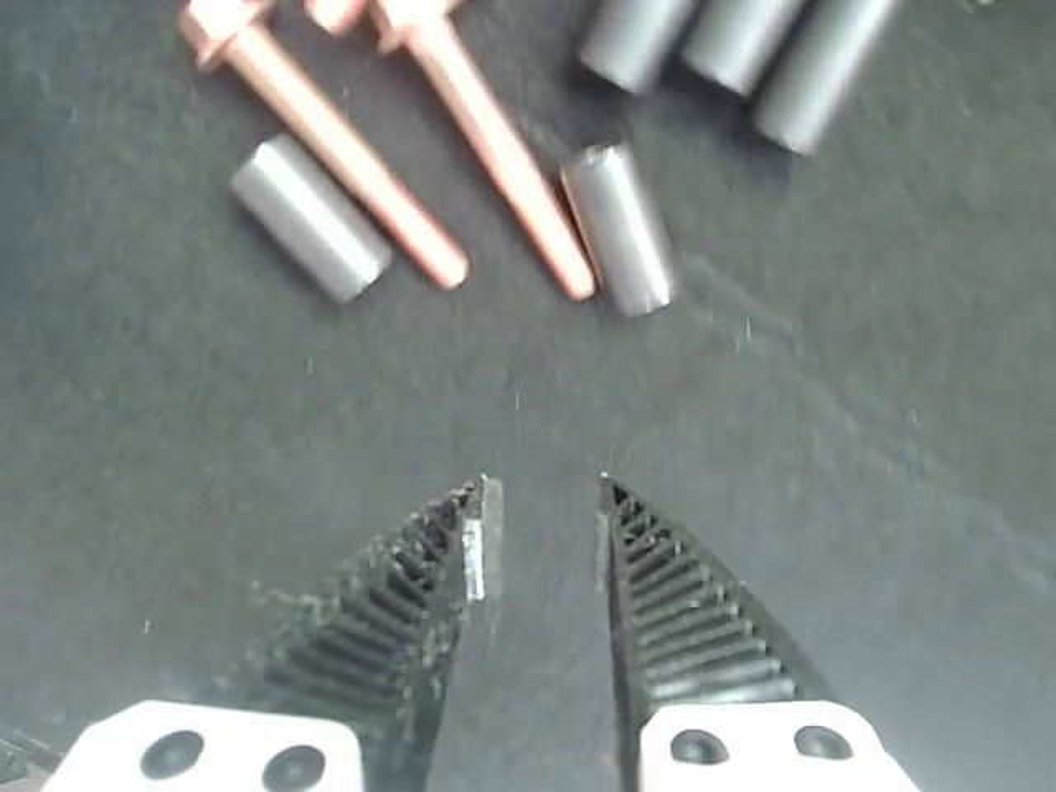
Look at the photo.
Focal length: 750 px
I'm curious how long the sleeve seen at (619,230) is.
0.040m

